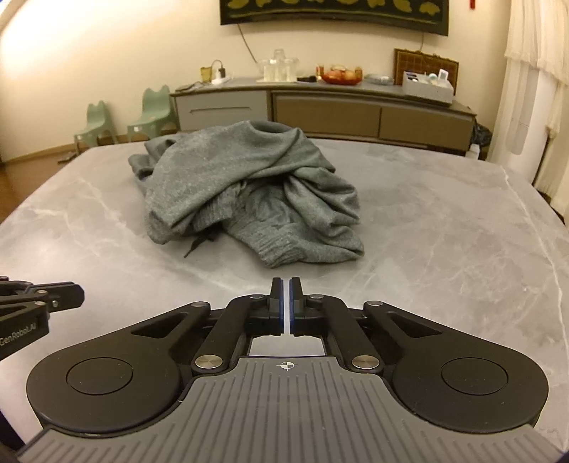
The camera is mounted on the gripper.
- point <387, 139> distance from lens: 1.333 meters.
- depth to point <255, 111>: 1.389 meters.
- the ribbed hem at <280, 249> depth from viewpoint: 0.270 meters.
